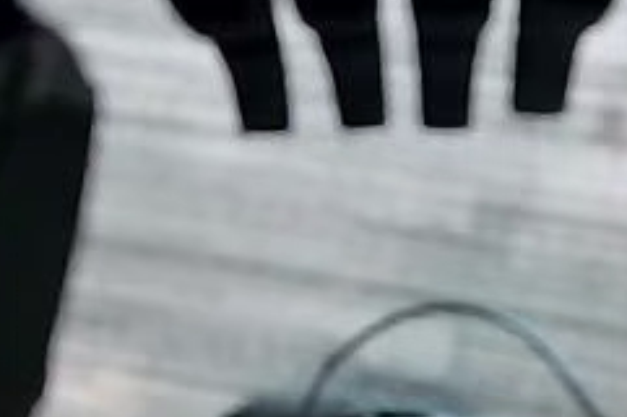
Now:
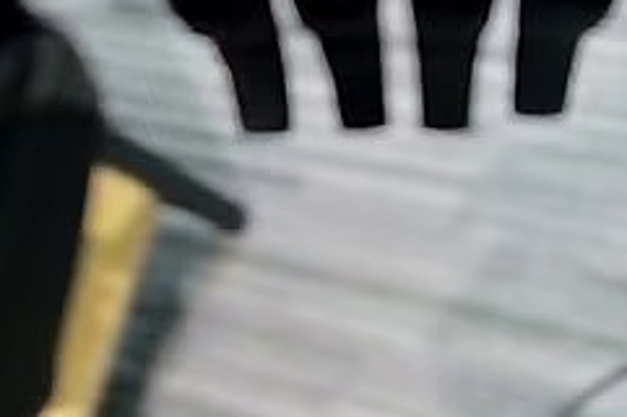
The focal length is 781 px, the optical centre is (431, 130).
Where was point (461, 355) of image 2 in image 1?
[230, 313]
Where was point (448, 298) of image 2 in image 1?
[221, 255]
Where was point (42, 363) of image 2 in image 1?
on the gripper
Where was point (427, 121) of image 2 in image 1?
on the gripper
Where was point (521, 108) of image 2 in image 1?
on the gripper
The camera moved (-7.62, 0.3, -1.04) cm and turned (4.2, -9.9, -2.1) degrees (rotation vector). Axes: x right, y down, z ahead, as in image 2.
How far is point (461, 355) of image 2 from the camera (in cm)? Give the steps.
Same point in image 1: (230, 313)
Lens distortion: small
With the camera's turn undone = (230, 313) rotated by (-4.2, 9.9, 2.1) degrees = (359, 363)
Disparity in x = 359 - 461 = -102 px
Pixels from centre = 359 - 431 = -72 px
Depth = (focal length * move right - pixels from centre * move ahead) / disparity = (781 * (-7.62) - (-72) * (-1.04)) / (-102) = (-5951.22 - 74.88) / (-102) = -6026.1 / (-102) = 59.1 cm
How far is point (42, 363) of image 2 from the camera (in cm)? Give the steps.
Same point in image 1: it moves with the camera, so can't triangulate
Estimated depth: about 10.1 cm
